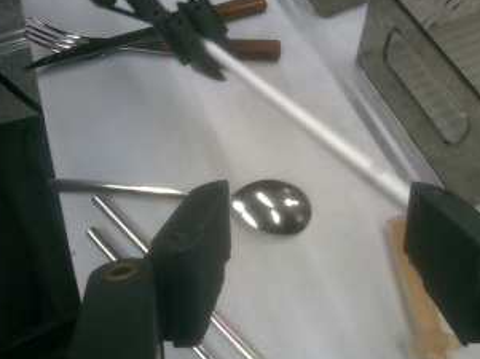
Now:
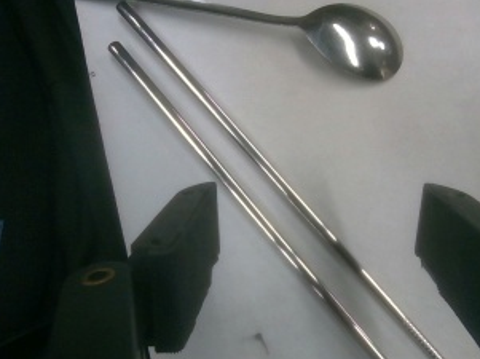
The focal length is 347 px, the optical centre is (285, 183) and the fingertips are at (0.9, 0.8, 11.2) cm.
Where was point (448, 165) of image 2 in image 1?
[352, 294]
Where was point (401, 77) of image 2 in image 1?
[311, 228]
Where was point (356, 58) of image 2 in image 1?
[276, 216]
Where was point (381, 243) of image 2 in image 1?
out of view
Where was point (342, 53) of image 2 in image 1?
[265, 215]
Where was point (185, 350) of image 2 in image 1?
out of view
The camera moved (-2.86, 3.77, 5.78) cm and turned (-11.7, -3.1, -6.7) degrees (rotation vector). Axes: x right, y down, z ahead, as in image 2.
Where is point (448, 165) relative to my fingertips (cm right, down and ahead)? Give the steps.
In image 1: (352, 294)
Lens distortion: small
Without the rotation = (352, 294) rotated by (11.7, 3.1, 6.7) degrees = (359, 228)
Disparity in x = 359 - 448 = -89 px
Pixels from centre = 359 - 285 = 74 px
Depth = (focal length * move right - pixels from centre * move ahead) / disparity = (347 * (-2.86) - 74 * 5.78) / (-89) = (-992.42 - 427.72) / (-89) = -1420.14 / (-89) = 16.0 cm
Right of the camera = (x - centre x) * depth / focal length = (448 - 285) * 16.0 / 347 = 7.5 cm
Down from the camera = (y - centre y) * depth / focal length = (165 - 183) * 16.0 / 347 = -0.8 cm
From the fingertips = (right, down, depth) - fingertips = (7.5, -0.8, 16.0) - (0.9, 0.8, 11.2) = (6.6, -1.6, 4.8) cm
Between the fingers? no
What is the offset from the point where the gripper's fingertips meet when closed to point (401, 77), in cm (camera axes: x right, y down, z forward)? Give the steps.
In image 1: (311, 228)
Lens distortion: small
Without the rotation = (311, 228) rotated by (11.7, 3.1, 6.7) degrees = (328, 161)
Disparity in y = 161 - 77 = 84 px
Pixels from centre = 161 - 183 = -22 px
Depth = (focal length * move down - pixels from centre * move ahead) / disparity = (347 * 3.77 - (-22) * 5.78) / 84 = (1308.19 - (-127.16)) / 84 = 1435.35 / 84 = 17.1 cm
Right of the camera = (x - centre x) * depth / focal length = (401 - 285) * 17.1 / 347 = 5.7 cm
Down from the camera = (y - centre y) * depth / focal length = (77 - 183) * 17.1 / 347 = -5.2 cm
From the fingertips = (right, down, depth) - fingertips = (5.7, -5.2, 17.1) - (0.9, 0.8, 11.2) = (4.8, -6.0, 5.9) cm
Between the fingers? no
